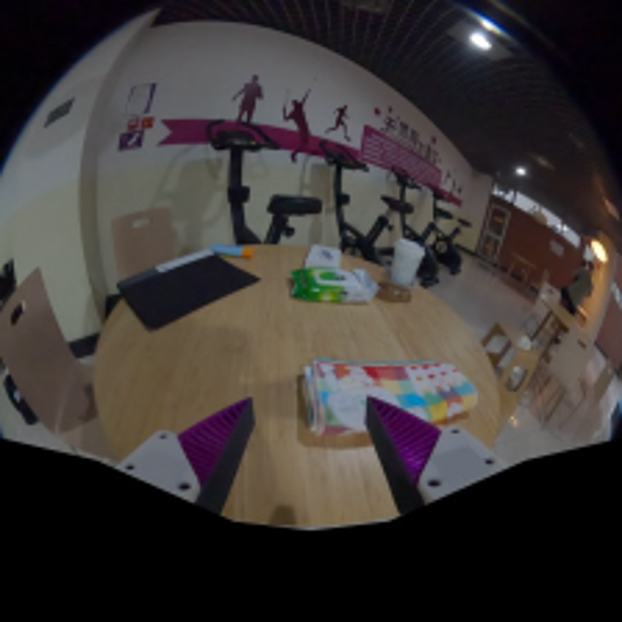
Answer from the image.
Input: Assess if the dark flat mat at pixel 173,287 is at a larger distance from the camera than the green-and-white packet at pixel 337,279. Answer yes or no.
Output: No.
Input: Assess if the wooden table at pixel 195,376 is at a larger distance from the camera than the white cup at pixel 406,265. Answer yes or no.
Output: No.
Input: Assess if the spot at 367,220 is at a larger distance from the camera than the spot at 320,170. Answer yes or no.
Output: Yes.
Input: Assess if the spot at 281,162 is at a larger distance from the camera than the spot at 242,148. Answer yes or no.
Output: Yes.
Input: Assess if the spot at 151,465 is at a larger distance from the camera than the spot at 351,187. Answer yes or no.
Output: No.
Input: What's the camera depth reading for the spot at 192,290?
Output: The distance from the camera to the spot at 192,290 comes out to 52.0 cm.
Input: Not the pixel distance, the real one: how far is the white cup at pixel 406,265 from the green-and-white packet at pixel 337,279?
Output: Going straight from the white cup at pixel 406,265 to the green-and-white packet at pixel 337,279 covers 20.8 cm.
